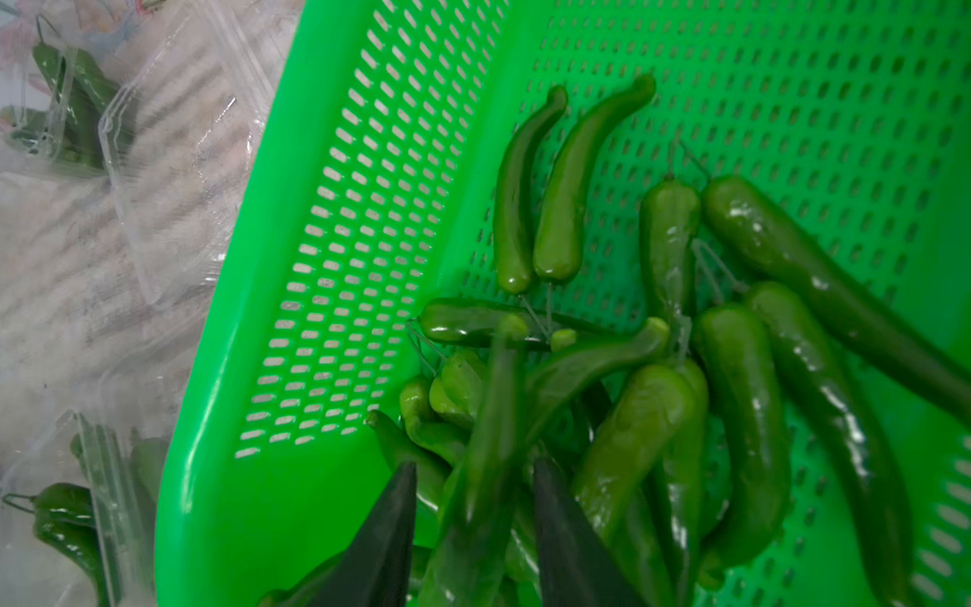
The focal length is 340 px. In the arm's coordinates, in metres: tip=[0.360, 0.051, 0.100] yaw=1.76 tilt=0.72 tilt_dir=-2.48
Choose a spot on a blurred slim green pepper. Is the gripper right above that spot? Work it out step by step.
Blurred slim green pepper: pixel (494, 399)
Going straight down, the gripper lands at: (475, 484)
Offset right in the image ≈ 0.004 m
Offset up in the image ≈ 0.022 m
Image right, in the arm's axes = (cos(yaw), sin(yaw)) = (cos(1.76), sin(1.76)) = (-0.188, 0.982)
Image up, in the arm's axes = (-sin(yaw), cos(yaw)) = (-0.982, -0.188)
Move = offset right × image right + offset up × image up = 0.004 × (-0.188, 0.982) + 0.022 × (-0.982, -0.188) = (-0.022, 0.000) m
Goal = tip + move = (0.360, 0.051) + (-0.022, 0.000) = (0.338, 0.051) m
Distance to move = √((-0.022)² + 0.000²) = 0.022 m
Lined up (within 0.02 m)? 0.022 ≥ 0.02, so no
